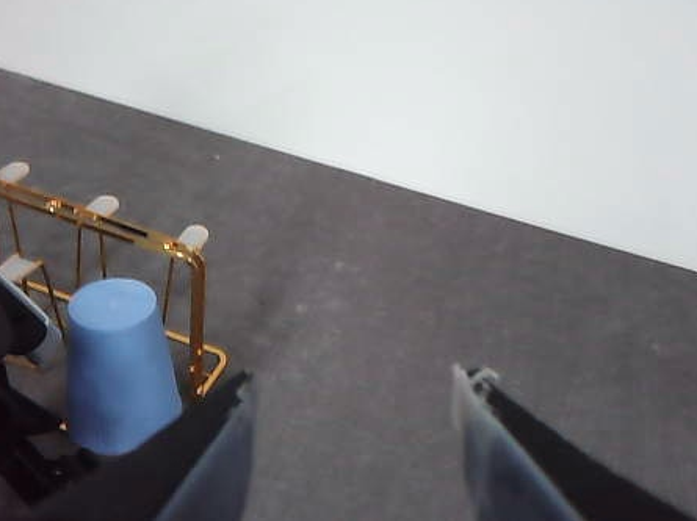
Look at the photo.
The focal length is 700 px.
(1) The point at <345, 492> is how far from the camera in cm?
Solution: ~56.4 cm.
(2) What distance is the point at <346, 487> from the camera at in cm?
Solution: ~56.8 cm.
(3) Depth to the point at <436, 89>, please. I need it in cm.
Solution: ~83.2 cm.
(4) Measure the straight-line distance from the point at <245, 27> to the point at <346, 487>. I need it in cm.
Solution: ~55.0 cm.
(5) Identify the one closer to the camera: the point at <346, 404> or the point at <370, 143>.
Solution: The point at <346, 404>.
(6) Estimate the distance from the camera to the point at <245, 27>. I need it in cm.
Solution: ~84.4 cm.
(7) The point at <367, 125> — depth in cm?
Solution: ~88.3 cm.
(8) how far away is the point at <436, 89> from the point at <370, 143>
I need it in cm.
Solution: ~11.3 cm.
